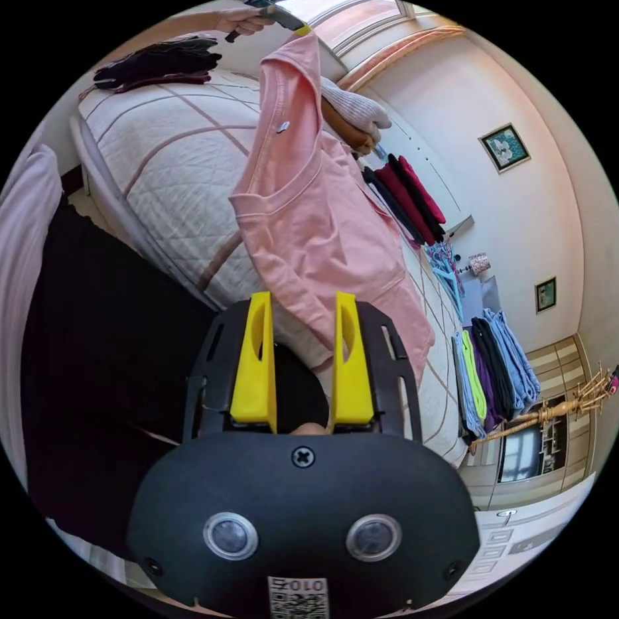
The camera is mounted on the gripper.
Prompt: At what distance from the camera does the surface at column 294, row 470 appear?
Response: 4.0 cm

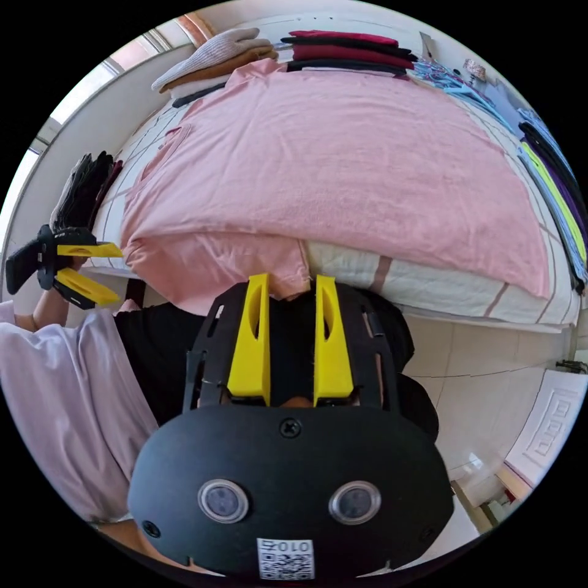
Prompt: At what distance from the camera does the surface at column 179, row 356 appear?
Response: 19.4 cm

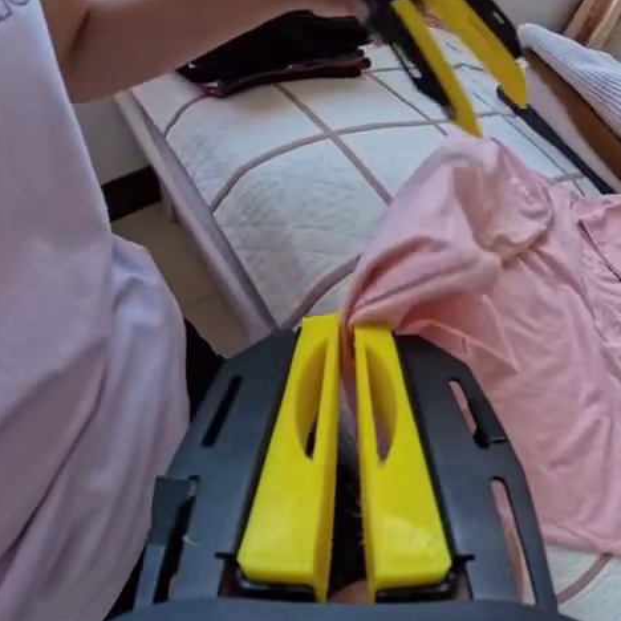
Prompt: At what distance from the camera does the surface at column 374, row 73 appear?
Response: 66.8 cm

